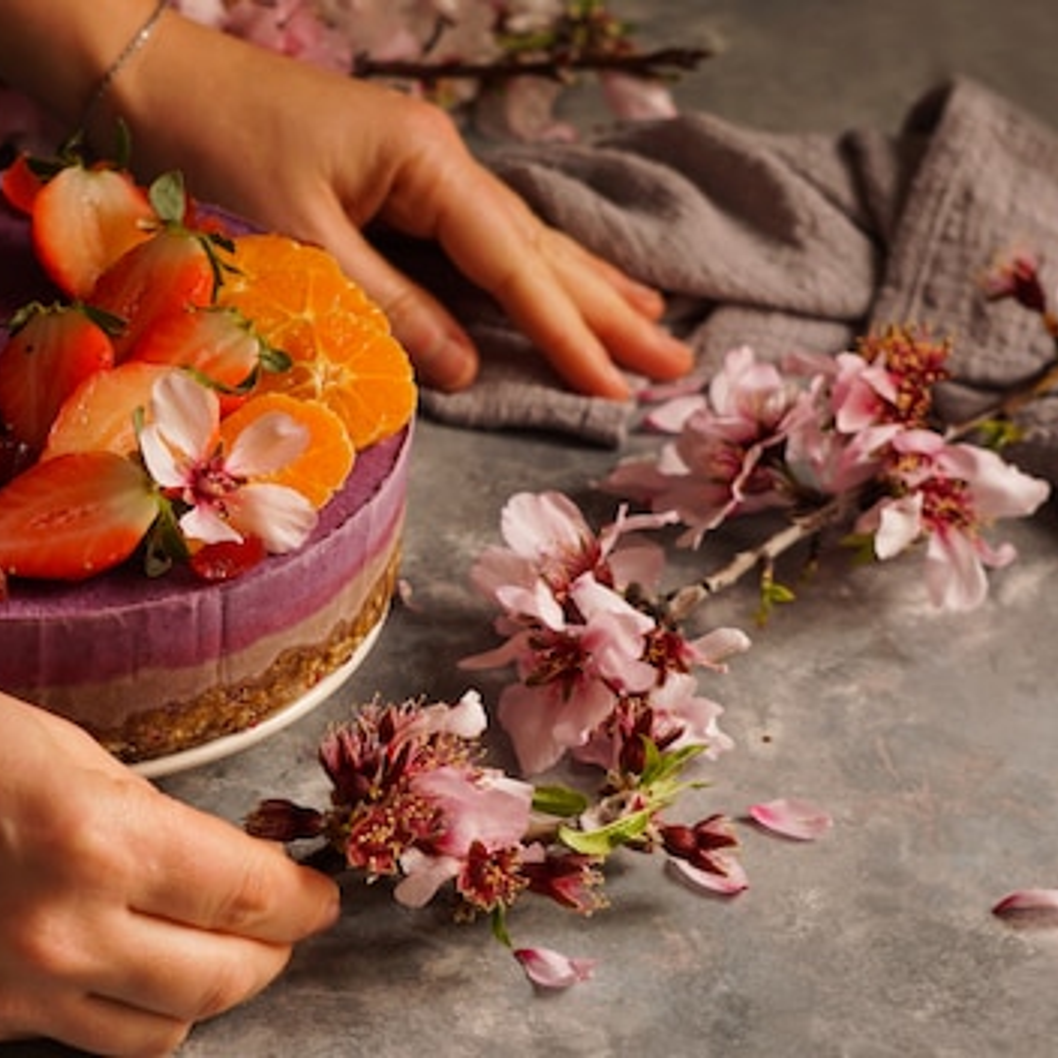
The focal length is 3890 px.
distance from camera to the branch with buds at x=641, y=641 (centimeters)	79.9
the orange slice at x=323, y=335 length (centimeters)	5.3
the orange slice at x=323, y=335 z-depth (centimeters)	82.1
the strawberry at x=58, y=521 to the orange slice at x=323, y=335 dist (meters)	0.088
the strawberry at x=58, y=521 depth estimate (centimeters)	76.4
